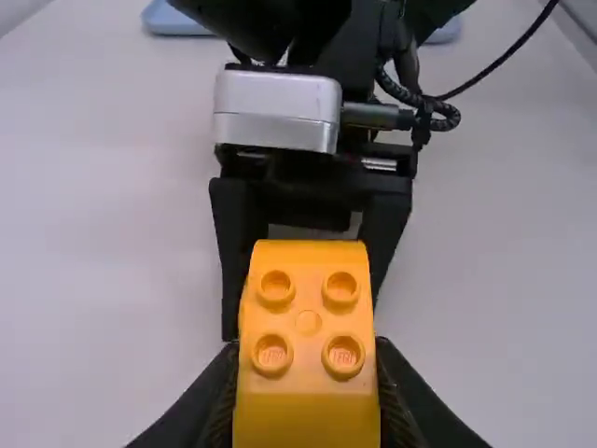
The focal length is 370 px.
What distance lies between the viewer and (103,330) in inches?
7.81

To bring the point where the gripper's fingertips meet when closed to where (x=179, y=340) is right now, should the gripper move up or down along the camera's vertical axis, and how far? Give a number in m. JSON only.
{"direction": "down", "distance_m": 0.026}

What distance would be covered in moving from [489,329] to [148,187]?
0.244m

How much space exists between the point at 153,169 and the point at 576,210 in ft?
1.023

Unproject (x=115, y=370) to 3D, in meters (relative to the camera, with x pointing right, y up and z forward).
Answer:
(-0.098, -0.073, 0.185)

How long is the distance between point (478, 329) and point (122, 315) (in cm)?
19.8

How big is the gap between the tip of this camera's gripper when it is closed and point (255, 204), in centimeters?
10.3

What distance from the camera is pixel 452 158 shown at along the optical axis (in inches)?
11.42

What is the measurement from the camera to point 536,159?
0.289 m

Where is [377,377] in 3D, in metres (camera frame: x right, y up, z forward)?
(0.017, -0.035, 0.085)

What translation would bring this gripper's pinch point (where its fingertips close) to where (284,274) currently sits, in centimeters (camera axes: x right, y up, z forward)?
(-0.6, 2.2, 0.1)

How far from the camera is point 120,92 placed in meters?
0.351

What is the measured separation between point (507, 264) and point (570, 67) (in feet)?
0.956

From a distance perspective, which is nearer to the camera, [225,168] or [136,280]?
[225,168]

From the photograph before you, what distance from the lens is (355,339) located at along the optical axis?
0.085 metres

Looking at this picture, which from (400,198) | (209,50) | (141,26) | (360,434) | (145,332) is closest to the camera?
(360,434)

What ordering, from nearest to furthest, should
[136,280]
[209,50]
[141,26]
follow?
1. [136,280]
2. [209,50]
3. [141,26]

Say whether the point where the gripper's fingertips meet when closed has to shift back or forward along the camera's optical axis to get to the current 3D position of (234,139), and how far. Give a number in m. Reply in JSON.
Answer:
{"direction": "forward", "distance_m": 0.025}

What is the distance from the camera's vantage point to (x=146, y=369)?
0.186 meters

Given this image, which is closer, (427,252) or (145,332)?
(145,332)

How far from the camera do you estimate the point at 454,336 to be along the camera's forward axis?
0.197 metres

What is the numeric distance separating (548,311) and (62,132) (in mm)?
388

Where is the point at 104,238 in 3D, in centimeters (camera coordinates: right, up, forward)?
(-13.3, -0.7, 23.9)

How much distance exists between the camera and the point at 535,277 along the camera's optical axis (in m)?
0.220

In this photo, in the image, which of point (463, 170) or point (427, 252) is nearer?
point (427, 252)

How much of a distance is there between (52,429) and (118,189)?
0.159 metres

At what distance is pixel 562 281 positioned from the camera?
0.715 feet
